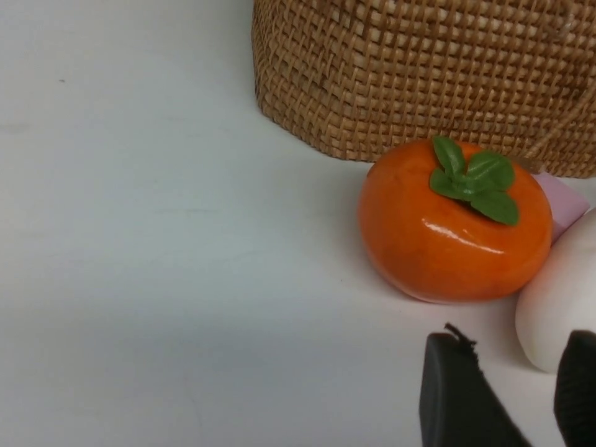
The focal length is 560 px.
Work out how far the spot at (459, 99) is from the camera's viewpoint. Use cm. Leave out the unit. 31
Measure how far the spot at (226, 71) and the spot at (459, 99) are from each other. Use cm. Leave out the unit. 15
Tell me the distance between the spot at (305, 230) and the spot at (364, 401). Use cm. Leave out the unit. 9
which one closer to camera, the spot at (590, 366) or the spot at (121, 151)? spot at (590, 366)
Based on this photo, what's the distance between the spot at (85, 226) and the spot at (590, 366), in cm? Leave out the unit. 21
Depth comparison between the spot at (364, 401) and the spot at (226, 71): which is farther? spot at (226, 71)
